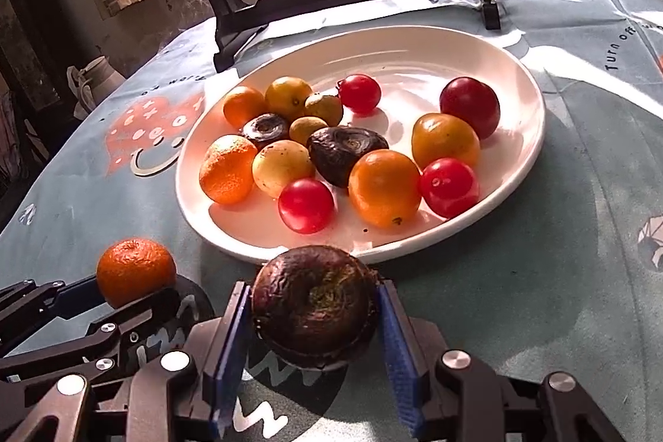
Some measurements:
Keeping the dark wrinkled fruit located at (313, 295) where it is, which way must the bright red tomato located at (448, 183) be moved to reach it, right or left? left
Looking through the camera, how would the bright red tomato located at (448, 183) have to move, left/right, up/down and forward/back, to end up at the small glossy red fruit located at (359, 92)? left: 28 millimetres, up: 71 millimetres, forward: 101 millimetres
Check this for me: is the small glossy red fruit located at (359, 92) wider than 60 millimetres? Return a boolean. false
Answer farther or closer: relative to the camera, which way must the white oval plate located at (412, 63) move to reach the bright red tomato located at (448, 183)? closer
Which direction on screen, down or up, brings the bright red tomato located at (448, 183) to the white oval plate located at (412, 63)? up
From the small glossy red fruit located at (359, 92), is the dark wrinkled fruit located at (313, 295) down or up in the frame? down
